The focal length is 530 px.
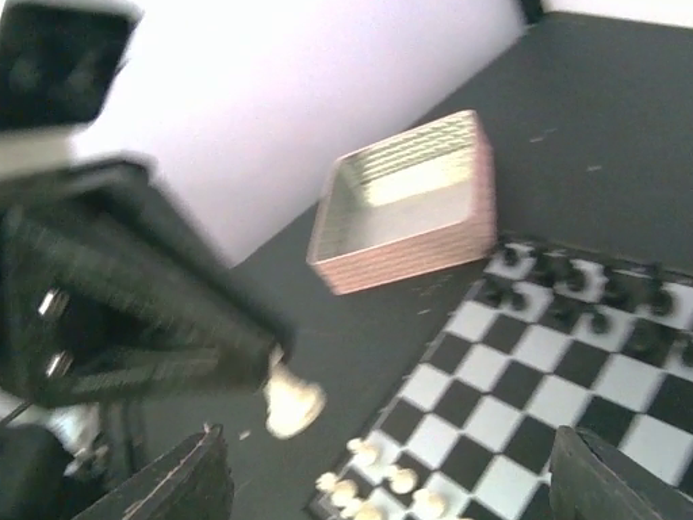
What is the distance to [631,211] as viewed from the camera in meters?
0.420

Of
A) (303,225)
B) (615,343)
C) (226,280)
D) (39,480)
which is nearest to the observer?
(226,280)

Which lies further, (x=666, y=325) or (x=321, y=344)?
(x=321, y=344)

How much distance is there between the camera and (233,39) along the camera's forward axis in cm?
63.9

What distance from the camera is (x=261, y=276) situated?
0.647 m

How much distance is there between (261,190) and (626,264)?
494 millimetres

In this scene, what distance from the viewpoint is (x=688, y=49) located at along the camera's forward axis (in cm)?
51.4

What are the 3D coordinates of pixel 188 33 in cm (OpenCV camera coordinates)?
(-17.9, -25.8, 61.7)

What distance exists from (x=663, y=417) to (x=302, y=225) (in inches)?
18.51

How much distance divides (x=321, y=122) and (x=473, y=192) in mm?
325

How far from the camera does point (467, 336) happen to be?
0.407 meters

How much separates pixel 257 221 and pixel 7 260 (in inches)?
24.13

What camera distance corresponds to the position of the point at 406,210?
0.583 meters

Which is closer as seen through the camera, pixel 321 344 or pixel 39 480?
pixel 39 480

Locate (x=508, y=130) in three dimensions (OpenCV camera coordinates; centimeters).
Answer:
(17.9, -14.3, 57.9)

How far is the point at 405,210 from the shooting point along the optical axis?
1.917 feet

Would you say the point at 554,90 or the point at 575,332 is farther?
the point at 554,90

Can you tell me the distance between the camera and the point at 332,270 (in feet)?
1.697

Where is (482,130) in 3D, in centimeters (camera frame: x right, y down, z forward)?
(15.7, -14.8, 60.4)

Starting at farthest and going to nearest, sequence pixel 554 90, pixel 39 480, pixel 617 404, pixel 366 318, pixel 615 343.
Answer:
pixel 554 90 → pixel 366 318 → pixel 39 480 → pixel 615 343 → pixel 617 404

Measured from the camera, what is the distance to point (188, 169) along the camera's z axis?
0.690 m

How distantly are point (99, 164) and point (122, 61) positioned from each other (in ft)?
0.150

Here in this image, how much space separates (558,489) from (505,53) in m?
0.701
